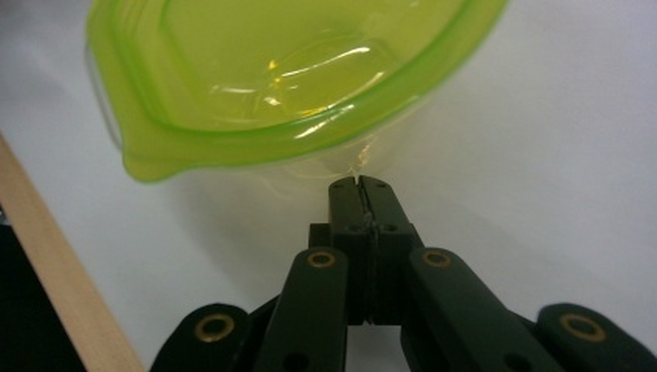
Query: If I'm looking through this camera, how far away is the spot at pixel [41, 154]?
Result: 7 inches
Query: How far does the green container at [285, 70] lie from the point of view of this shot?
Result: 6 inches
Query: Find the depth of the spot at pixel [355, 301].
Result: 3 inches
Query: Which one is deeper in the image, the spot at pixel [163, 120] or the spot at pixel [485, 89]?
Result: The spot at pixel [163, 120]
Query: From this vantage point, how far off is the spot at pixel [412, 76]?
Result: 5 inches
